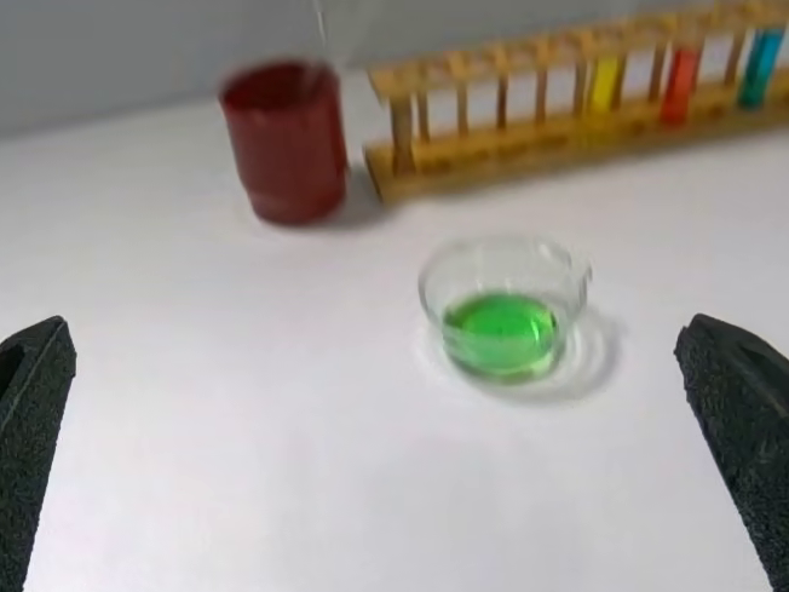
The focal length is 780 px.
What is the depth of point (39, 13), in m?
0.637
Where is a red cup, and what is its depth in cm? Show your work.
Position in the image: (286, 156)
Opposite edges: (276, 62), (294, 223)
Size in the image = √((294 - 276)² + (223 - 62)²) = 162 px
True size ≈ 11.2 cm
Depth = focal length · true size / size in the image = 780 · 11.2 / 162 = 53.9 cm
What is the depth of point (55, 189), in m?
0.605
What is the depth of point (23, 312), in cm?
50.7
